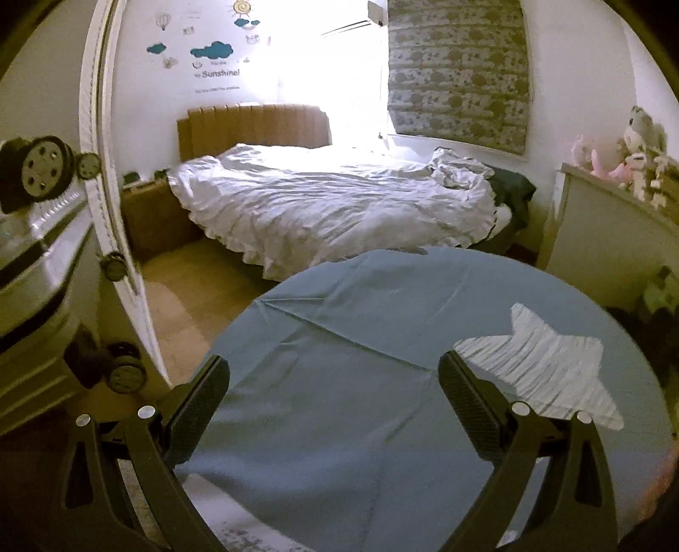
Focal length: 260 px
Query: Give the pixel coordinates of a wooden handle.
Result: There isn't a wooden handle in this view.
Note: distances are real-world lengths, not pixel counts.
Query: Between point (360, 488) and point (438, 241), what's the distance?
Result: 638 millimetres
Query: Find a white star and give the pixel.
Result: (548, 365)
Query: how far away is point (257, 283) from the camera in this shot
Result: 1293 millimetres
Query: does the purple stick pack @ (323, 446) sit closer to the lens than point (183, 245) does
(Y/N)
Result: I can't see the purple stick pack here.
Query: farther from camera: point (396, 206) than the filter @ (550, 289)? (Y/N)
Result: I can't answer that: there isn't a filter in the photo.
